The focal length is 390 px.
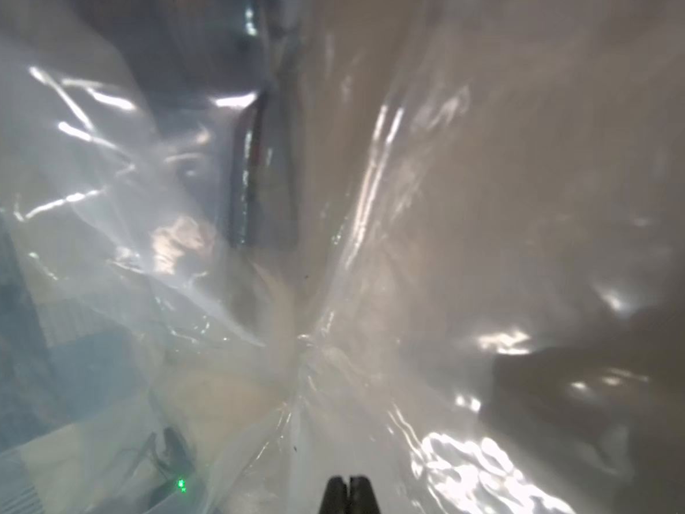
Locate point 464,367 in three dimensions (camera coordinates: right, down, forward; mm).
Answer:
(31, 26, 96)

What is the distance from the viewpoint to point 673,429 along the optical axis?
64 mm

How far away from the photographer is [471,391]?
96 mm

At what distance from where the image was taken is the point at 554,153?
6.6cm

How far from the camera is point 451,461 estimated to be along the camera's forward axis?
0.108 m

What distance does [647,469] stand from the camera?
0.069m

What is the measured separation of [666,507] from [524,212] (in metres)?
0.057

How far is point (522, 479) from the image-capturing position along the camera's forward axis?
90mm

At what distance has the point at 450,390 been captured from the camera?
102 millimetres

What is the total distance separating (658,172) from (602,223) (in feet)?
0.033

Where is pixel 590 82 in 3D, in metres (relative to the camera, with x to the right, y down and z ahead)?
(0.038, -0.024, 0.060)

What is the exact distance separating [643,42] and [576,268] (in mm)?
33

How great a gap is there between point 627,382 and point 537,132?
4.5cm

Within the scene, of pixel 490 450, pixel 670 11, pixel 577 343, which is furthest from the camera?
pixel 490 450

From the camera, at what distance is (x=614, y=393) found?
7.0cm

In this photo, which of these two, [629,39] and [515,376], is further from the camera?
[515,376]

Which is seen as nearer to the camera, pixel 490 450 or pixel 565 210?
pixel 565 210

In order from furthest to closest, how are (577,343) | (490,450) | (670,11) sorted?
(490,450), (577,343), (670,11)

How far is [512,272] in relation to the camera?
7.9 cm

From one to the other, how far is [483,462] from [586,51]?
3.48 inches

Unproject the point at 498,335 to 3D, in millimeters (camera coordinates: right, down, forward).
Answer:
(35, 17, 86)

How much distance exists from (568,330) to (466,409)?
0.037 meters

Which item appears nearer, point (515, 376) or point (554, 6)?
point (554, 6)
